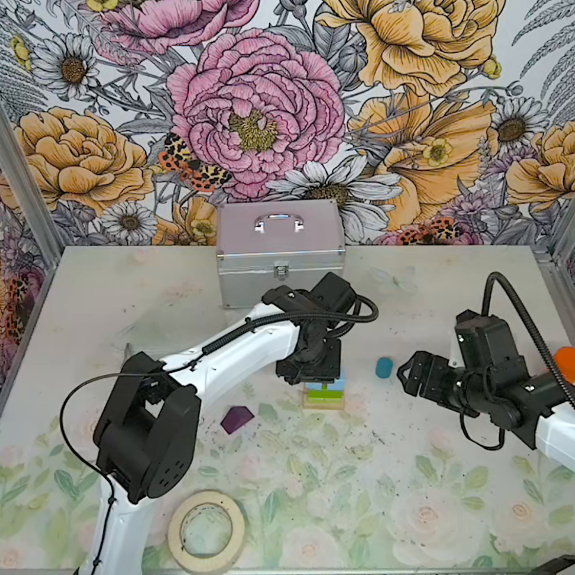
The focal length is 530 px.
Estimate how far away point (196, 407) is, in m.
0.510
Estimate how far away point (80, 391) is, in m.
0.498
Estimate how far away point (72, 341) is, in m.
1.059
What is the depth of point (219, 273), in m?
1.039
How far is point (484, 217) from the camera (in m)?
1.217
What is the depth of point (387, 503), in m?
0.869
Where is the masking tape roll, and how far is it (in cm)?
(193, 563), 77.7 cm
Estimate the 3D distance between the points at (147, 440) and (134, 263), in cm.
74.0
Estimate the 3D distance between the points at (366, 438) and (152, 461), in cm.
50.9
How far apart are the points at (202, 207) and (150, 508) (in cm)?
73.4
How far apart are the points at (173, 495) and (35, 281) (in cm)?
61.1
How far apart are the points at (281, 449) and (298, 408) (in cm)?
8.5
